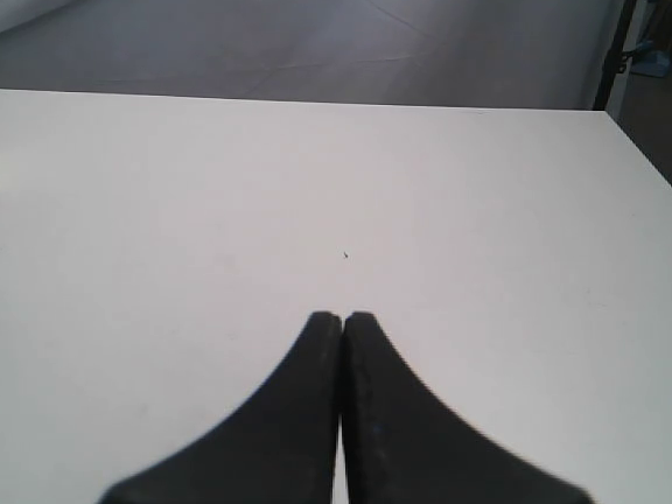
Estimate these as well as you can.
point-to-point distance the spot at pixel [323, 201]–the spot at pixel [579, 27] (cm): 63.6
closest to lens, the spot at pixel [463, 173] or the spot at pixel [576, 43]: spot at pixel [463, 173]
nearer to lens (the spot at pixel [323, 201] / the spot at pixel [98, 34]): spot at pixel [323, 201]
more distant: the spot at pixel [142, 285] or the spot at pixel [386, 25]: spot at pixel [386, 25]
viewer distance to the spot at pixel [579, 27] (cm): 87.9
